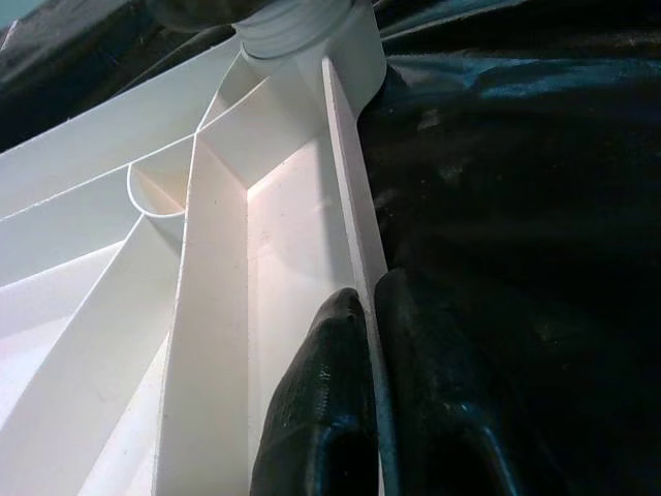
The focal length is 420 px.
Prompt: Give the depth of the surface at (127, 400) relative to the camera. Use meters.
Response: Looks like 0.121 meters.

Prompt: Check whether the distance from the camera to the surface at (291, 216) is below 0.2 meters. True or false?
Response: True

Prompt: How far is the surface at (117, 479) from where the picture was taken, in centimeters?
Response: Looks like 10.7 centimeters.

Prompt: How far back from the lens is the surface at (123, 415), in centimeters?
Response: Looks like 11.7 centimeters.

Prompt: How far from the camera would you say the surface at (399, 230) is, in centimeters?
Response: The camera is 10.9 centimeters from the surface at (399, 230).

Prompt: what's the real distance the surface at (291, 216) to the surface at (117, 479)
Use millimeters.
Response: Just about 87 millimeters.

